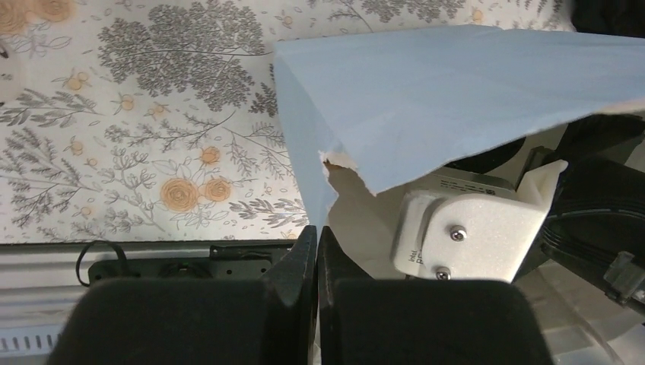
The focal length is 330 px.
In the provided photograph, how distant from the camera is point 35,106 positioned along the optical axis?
1.013ft

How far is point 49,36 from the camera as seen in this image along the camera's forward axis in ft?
0.970

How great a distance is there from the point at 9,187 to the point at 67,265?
0.096 m

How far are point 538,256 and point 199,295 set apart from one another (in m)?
0.189

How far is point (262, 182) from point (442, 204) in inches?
11.08

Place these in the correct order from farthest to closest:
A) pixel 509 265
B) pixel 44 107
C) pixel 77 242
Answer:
1. pixel 77 242
2. pixel 44 107
3. pixel 509 265

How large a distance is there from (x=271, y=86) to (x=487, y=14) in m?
0.255

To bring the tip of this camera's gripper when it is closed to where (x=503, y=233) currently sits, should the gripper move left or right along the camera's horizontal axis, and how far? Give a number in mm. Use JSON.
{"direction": "right", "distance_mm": 63}

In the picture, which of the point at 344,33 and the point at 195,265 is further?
the point at 195,265

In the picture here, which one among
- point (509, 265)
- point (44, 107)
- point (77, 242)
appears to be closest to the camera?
point (509, 265)

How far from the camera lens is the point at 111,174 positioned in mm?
339

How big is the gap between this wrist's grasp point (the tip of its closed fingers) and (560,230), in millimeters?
116

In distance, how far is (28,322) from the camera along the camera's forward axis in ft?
1.189

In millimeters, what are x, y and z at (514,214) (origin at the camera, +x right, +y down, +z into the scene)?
(63, 9, 107)

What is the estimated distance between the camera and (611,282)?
5.52 inches

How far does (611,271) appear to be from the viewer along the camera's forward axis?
0.459ft

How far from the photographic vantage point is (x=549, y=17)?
38.0cm

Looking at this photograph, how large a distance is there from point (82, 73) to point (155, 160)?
103mm

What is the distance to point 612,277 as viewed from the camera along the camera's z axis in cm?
14.0

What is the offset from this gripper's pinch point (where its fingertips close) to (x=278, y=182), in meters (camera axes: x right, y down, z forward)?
(-0.050, -0.023, 0.225)

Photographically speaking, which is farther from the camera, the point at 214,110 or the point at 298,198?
the point at 298,198

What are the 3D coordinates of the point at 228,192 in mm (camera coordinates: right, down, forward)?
(-107, 7, 367)

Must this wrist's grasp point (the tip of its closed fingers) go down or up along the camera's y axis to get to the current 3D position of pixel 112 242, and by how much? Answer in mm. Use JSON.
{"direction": "down", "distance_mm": 44}

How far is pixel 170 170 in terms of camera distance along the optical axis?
0.349 metres

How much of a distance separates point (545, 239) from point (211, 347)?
0.178 m

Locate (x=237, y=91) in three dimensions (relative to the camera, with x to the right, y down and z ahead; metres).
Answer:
(-0.090, -0.098, 0.339)
